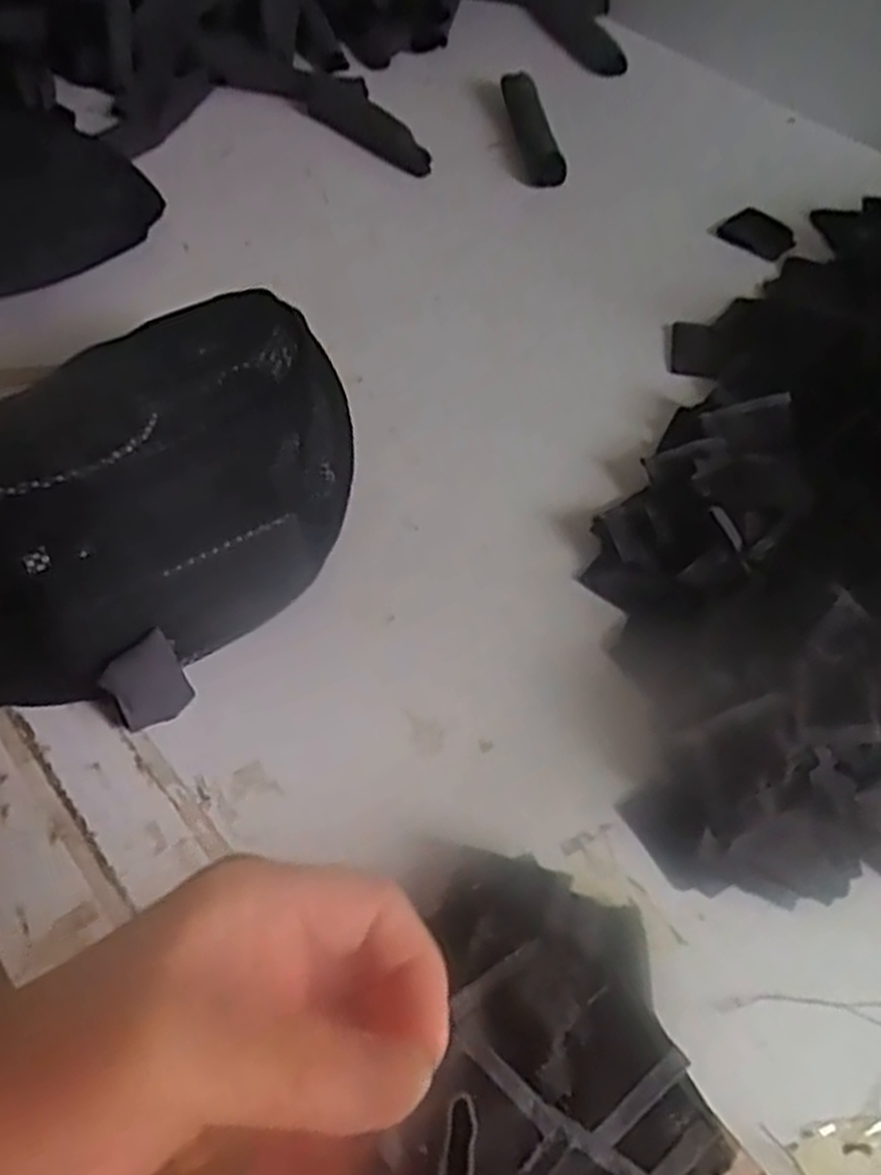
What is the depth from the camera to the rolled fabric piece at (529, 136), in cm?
76.2
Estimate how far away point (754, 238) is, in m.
0.70
